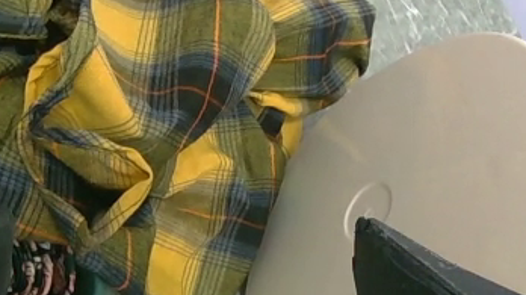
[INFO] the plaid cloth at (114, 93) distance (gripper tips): 5.6 in
